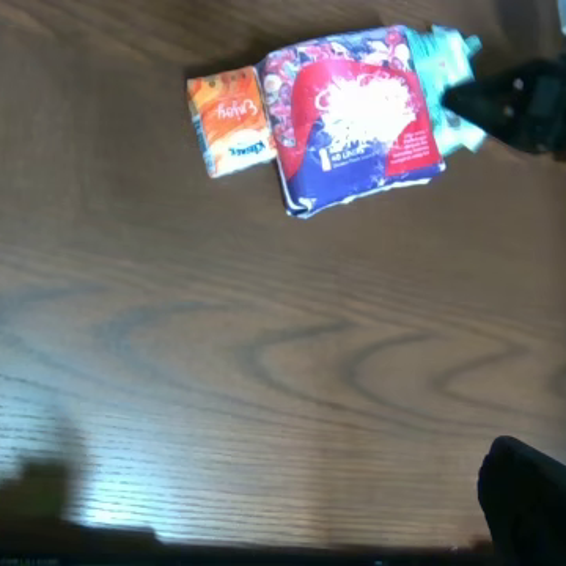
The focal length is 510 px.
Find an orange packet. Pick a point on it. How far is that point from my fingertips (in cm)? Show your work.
Where the fingertips would meet: at (228, 464), depth: about 9.5 cm
Orange packet: at (225, 95), depth: about 39.0 cm
Ahead = object depth - fingertip depth = 39.0 - 9.5 = 29.5 cm
Right of the fingertips: about -0.6 cm
Down from the fingertips: about -17.8 cm
Total distance = sqrt(ahead^2 + right^2 + down^2) = sqrt(29.5^2 + (-0.6)^2 + (-17.8)^2) = 34.5 cm
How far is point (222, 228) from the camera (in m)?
0.43
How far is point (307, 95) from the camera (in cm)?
38.1
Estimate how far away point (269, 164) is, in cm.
43.5
